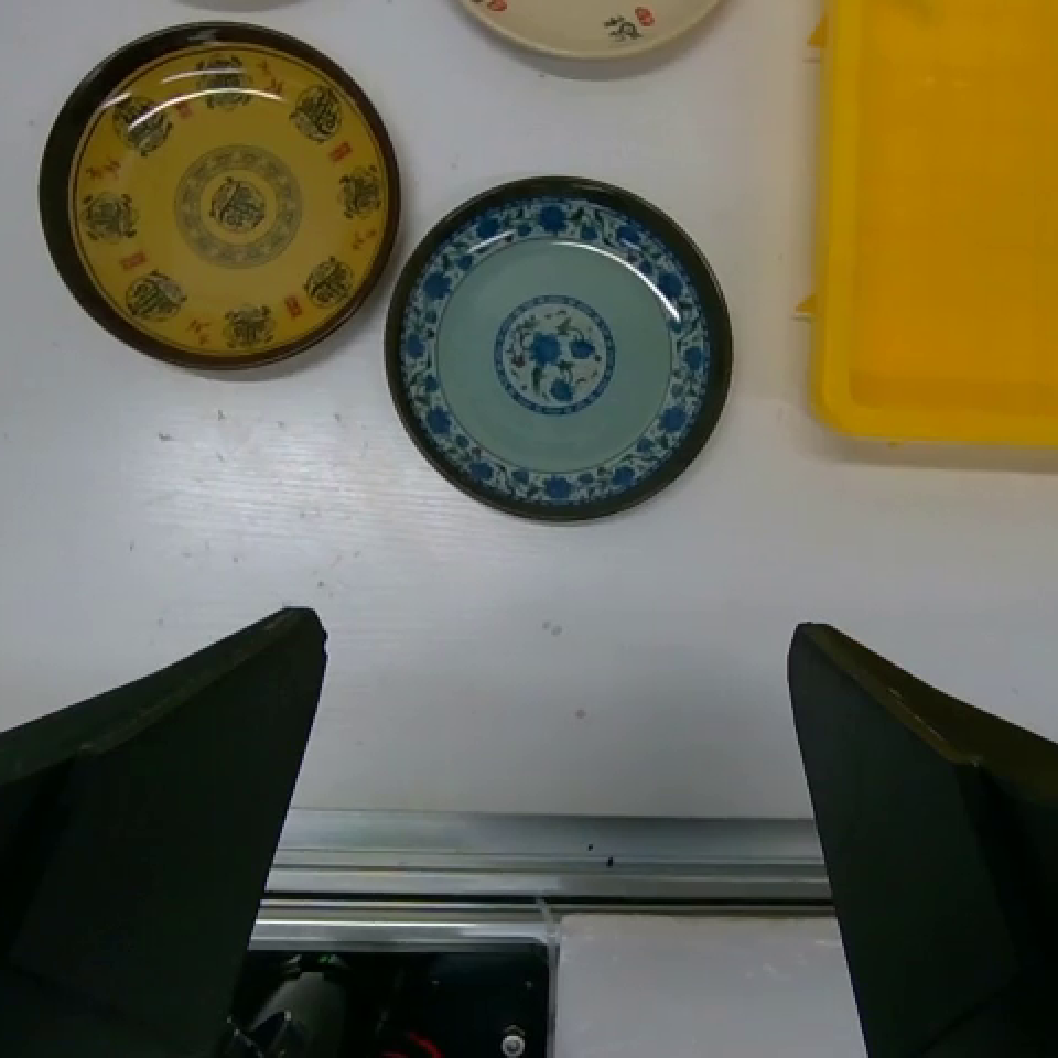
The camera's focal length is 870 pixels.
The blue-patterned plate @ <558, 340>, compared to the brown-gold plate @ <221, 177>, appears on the right side in the image.
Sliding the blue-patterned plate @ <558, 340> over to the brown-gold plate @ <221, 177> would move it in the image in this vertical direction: up.
